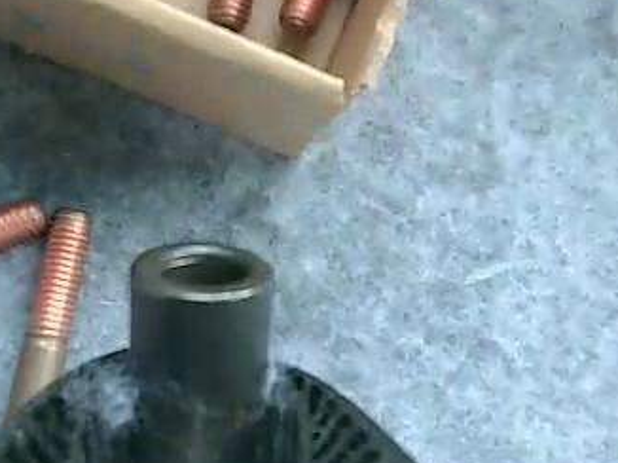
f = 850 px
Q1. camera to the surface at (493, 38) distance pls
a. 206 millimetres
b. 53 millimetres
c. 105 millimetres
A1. a. 206 millimetres

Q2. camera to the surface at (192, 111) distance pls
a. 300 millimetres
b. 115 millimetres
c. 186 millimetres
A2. c. 186 millimetres

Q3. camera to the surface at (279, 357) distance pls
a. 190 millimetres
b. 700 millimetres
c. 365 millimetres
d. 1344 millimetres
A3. a. 190 millimetres

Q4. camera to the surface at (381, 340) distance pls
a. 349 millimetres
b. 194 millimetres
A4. b. 194 millimetres

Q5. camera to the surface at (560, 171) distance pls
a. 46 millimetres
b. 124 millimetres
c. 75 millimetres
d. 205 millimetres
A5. d. 205 millimetres

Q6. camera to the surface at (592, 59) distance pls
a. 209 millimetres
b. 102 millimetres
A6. a. 209 millimetres

